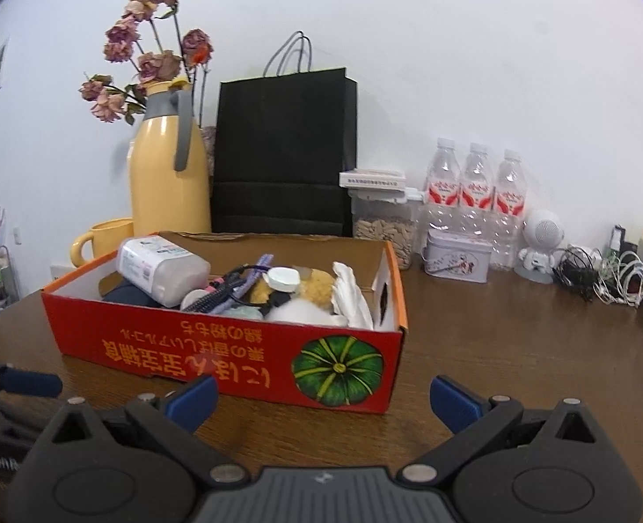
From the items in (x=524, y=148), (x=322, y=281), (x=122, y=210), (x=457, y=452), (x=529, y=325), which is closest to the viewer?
(x=457, y=452)

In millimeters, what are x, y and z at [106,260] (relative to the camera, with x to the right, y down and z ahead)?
(-256, -9, 329)

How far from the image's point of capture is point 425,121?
0.560 metres

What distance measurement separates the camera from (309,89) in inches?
19.51

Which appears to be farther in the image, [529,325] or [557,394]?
[529,325]

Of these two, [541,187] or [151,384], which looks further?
[541,187]

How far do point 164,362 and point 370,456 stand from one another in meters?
0.165

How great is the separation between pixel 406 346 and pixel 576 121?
0.585 metres

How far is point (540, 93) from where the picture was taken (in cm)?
46.8

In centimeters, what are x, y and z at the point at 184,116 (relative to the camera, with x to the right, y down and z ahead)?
(-19.7, -21.4, 41.2)

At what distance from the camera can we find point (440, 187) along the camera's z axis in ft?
1.766

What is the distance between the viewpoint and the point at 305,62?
58.4 centimetres

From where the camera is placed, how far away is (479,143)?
0.541 meters

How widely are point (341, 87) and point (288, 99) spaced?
9.8 centimetres

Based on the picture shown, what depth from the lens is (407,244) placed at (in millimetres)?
504

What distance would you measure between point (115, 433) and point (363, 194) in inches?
18.33

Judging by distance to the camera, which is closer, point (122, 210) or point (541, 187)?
point (541, 187)

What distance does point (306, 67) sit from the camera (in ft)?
1.926

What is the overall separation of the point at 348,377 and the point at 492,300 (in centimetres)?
31.3

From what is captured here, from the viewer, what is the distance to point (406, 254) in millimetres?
509

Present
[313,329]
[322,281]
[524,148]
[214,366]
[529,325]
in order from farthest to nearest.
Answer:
[524,148], [529,325], [322,281], [214,366], [313,329]

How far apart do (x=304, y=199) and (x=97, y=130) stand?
764mm

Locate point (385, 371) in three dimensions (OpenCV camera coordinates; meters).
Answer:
(0.040, 0.069, 0.196)
